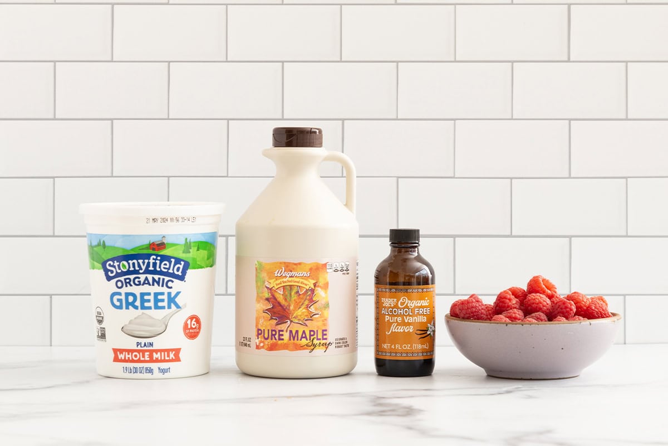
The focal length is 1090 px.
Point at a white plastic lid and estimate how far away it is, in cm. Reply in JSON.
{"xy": [152, 208], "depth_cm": 85.9}
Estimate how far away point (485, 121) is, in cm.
107.0
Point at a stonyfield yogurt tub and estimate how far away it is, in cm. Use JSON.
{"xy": [151, 286], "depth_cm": 86.4}
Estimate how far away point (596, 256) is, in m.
1.074
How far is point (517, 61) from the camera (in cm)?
107.0
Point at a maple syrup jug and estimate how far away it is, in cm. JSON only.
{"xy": [298, 267], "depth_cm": 85.7}
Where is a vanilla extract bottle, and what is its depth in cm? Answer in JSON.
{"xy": [404, 309], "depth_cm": 87.1}
